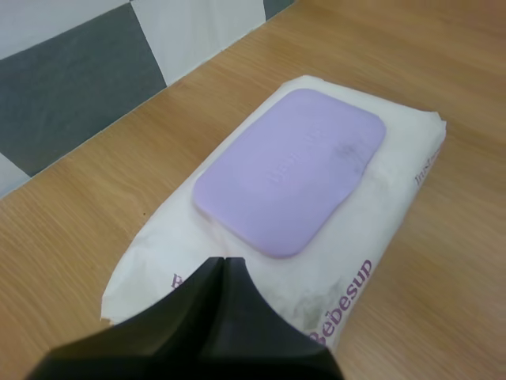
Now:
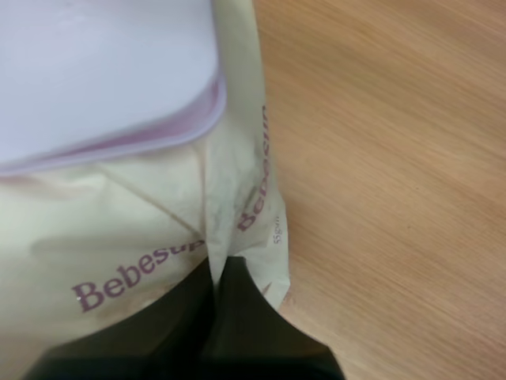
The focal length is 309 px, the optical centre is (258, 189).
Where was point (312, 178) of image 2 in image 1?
[442, 310]
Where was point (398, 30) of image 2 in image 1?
out of view
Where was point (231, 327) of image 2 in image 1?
on the gripper
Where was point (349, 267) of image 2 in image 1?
out of view
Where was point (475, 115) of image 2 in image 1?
out of view
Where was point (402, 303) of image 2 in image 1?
out of view
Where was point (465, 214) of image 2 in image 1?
out of view
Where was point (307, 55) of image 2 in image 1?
[443, 184]
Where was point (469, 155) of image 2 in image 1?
out of view
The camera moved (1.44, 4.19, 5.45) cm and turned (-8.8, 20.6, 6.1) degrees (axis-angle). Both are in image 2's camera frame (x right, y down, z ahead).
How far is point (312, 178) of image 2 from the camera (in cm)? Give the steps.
In image 1: (442, 310)
Lens distortion: small
Corrected for the turn = (442, 310) rotated by (8.8, -20.6, -6.1) degrees = (317, 235)
Parallax in y = 235 − 178 = 57 px
Pixels from centre = 235 − 189 = 46 px
Depth = (focal length × move down − pixels from centre × move ahead) / parallax = (309 × 4.19 − 46 × 5.45) / 57 = (1294.71 − 250.7) / 57 = 1044.01 / 57 = 18.3 cm
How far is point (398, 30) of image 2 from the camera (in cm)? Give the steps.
In image 1: out of view, so can't triangulate
Depth ≈ 25.7 cm
